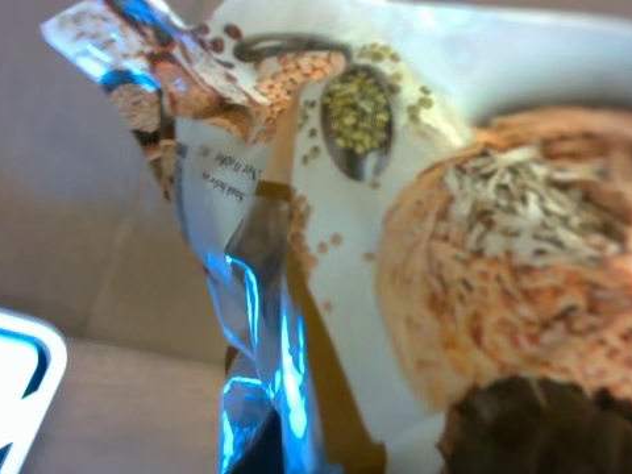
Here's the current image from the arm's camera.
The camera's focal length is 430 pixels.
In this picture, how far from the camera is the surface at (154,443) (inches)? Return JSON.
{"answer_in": 12.4}
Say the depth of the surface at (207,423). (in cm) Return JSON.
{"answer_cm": 34.3}
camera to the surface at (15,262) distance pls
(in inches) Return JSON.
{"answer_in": 11.8}
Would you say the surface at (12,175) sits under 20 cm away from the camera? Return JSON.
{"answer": false}
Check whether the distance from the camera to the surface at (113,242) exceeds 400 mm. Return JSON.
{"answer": false}
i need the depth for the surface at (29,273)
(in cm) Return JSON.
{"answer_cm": 30.7}
